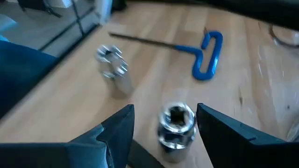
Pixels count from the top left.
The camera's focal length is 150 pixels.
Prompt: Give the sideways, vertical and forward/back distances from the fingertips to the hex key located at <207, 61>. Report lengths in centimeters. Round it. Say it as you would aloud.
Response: Six centimetres to the right; one centimetre up; ten centimetres forward

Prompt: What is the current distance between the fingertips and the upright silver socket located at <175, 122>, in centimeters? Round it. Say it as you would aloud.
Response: One centimetre

